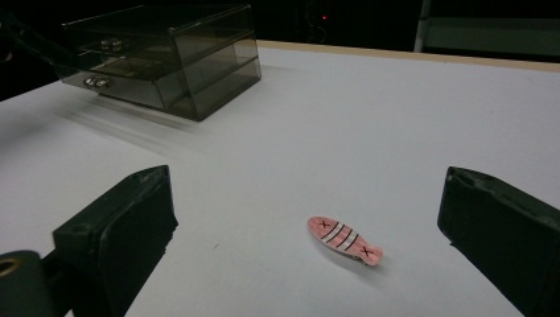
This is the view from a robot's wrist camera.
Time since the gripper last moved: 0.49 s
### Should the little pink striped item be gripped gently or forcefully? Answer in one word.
Gently

### Please tell me whether the clip at pixel (344, 238) or the box at pixel (164, 56) is farther from the camera.
box

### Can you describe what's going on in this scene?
A small pink item with dark and white stripes lies on a white tabletop between two dark gripper fingers. Behind it, toward the left, stands a see-through smoky drawer unit with knobs. The background beyond the table is mostly dark.

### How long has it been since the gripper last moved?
It has been 0.49 s since the gripper last moved.

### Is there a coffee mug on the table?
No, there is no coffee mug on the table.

